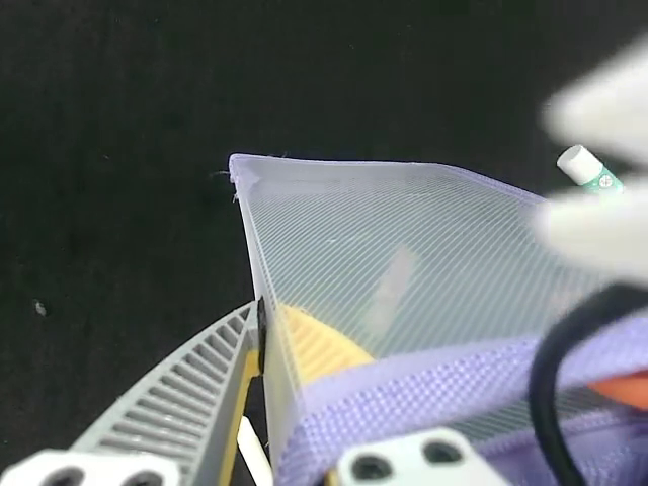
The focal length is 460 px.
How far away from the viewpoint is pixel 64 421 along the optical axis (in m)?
0.277

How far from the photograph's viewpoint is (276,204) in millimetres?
251

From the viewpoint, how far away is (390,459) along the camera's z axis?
0.239ft

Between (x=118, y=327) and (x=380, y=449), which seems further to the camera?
(x=118, y=327)

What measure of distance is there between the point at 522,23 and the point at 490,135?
0.094 meters

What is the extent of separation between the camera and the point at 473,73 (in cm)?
34.6

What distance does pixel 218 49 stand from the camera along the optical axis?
0.325 meters

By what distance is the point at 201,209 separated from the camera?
1.018 feet

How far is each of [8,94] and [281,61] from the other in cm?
18.2

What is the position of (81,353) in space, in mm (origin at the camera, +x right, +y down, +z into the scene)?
(-149, 68, 281)

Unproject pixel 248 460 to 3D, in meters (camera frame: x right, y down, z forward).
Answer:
(-0.050, 0.143, 0.301)

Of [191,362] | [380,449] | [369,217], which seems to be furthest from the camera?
[369,217]

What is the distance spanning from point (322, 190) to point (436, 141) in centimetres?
11.8

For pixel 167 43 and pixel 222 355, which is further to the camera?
pixel 167 43

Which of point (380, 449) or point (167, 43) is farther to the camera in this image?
point (167, 43)

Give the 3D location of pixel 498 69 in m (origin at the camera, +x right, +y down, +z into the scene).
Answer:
(0.132, -0.132, 0.349)

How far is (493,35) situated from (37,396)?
39.7cm

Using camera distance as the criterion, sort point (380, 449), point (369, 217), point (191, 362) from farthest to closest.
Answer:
point (369, 217), point (191, 362), point (380, 449)

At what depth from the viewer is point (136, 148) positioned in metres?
0.309

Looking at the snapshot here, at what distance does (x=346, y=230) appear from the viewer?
0.237 meters

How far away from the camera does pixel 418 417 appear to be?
0.278 ft

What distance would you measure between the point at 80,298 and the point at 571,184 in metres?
0.354

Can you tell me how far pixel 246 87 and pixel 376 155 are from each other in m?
0.104
